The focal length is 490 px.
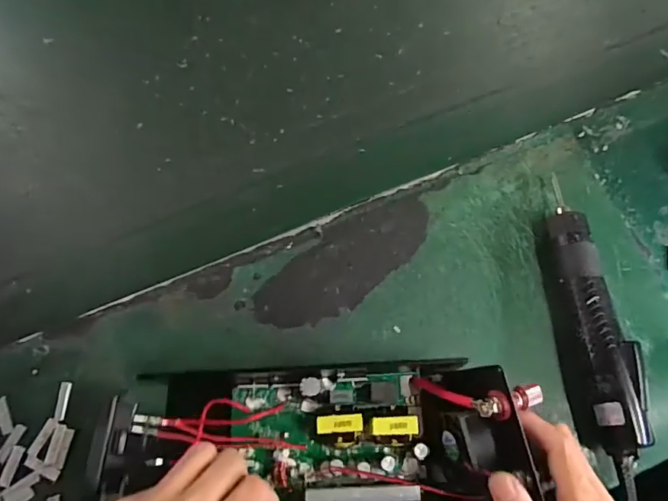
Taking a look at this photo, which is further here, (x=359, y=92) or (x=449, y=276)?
(x=359, y=92)

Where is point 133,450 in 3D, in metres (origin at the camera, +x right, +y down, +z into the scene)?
(-0.142, 0.143, 0.348)

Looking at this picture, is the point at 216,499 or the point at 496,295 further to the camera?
the point at 496,295

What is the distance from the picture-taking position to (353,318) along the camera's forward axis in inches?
16.51

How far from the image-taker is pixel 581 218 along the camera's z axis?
0.412 m

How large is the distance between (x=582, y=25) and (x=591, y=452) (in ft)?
1.454

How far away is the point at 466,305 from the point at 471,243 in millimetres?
59

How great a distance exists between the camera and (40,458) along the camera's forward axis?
387 mm

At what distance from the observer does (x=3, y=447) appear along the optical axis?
0.391m

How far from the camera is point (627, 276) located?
0.419 m

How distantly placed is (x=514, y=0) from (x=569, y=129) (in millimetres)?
180

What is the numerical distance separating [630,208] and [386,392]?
29.0cm

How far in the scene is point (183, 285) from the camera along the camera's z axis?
43.8 cm

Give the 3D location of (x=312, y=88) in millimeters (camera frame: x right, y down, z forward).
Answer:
(-21, -168, 519)

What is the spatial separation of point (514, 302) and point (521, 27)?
318 millimetres

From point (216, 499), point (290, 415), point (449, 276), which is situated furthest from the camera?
point (449, 276)

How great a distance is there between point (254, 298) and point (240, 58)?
26.5 centimetres

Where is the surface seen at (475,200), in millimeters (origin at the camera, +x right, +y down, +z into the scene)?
(134, -47, 455)

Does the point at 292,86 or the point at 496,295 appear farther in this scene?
the point at 292,86

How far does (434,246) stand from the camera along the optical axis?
43.9cm

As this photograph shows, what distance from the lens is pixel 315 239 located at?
449mm

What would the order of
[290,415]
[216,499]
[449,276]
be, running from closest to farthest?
[216,499]
[290,415]
[449,276]

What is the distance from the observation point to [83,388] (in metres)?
0.401
